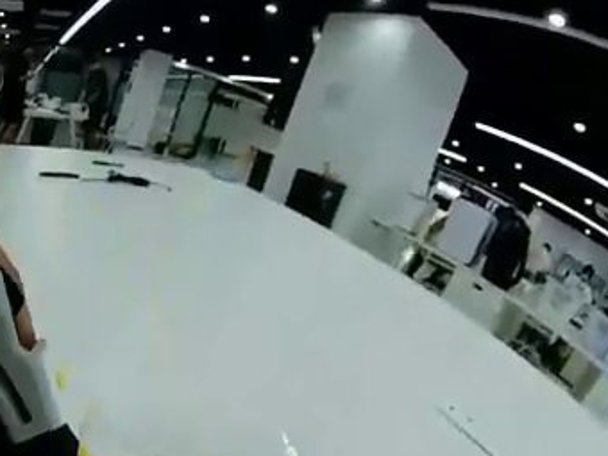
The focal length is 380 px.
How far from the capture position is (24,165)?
88.8 centimetres

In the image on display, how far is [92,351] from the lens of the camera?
0.32 metres

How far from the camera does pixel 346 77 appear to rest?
2.79 meters

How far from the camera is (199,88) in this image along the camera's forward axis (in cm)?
536.2

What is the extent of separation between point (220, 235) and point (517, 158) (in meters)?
5.28

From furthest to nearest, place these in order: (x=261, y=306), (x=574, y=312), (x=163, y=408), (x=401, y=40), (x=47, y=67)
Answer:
1. (x=47, y=67)
2. (x=401, y=40)
3. (x=574, y=312)
4. (x=261, y=306)
5. (x=163, y=408)

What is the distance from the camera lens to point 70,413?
0.23 m

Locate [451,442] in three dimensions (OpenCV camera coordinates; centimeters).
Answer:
(19.9, 26.2, 40.2)

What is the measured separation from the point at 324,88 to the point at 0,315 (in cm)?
303.9

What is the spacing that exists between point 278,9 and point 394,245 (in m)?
2.87

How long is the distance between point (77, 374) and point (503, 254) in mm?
2367

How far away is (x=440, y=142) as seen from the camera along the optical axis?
297.2cm

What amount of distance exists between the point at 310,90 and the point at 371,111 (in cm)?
59.6

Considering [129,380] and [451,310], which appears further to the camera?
[451,310]

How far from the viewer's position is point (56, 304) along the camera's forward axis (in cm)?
36.1

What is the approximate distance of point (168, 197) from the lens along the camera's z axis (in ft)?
3.44

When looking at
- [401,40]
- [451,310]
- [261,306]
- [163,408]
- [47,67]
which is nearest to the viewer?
[163,408]

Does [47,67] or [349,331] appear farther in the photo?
[47,67]

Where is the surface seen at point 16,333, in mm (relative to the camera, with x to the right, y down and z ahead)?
(-107, 34, 107)

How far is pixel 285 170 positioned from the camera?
3.06m

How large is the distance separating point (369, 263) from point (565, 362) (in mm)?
3648

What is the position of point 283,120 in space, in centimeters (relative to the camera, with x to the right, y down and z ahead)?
(-16.4, -96.3, 327.9)

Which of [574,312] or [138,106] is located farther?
[138,106]
